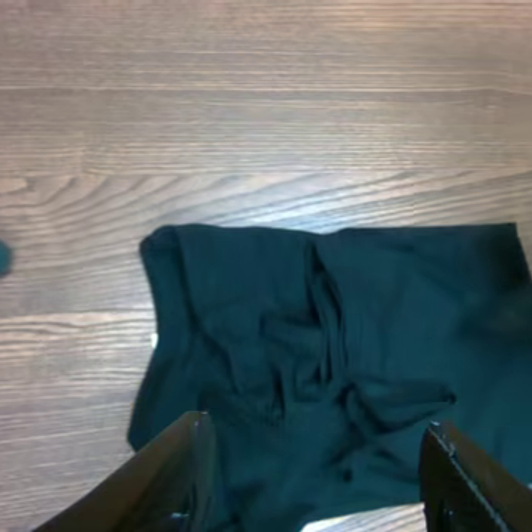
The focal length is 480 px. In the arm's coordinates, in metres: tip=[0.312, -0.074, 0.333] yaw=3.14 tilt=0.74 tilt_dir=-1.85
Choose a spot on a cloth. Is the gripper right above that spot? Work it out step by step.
Cloth: pixel (350, 334)
Going straight down, the gripper lands at: (225, 398)
Gap right in the picture ≈ 0.113 m
Gap up in the picture ≈ 0.058 m
Picture right, in the arm's axes = (cos(yaw), sin(yaw)) = (cos(3.14), sin(3.14)) = (-1.000, 0.002)
Picture up, in the arm's axes = (-sin(yaw), cos(yaw)) = (-0.002, -1.000)
Move = gap right × picture right + gap up × picture up = 0.113 × (-1.000, 0.002) + 0.058 × (-0.002, -1.000) = (-0.113, -0.058) m
Goal = tip + move = (0.312, -0.074) + (-0.113, -0.058) = (0.199, -0.132) m
Distance to move = √((-0.113)² + (-0.058)²) = 0.127 m
Lined up (within 0.02 m)? 0.127 ≥ 0.02, so no
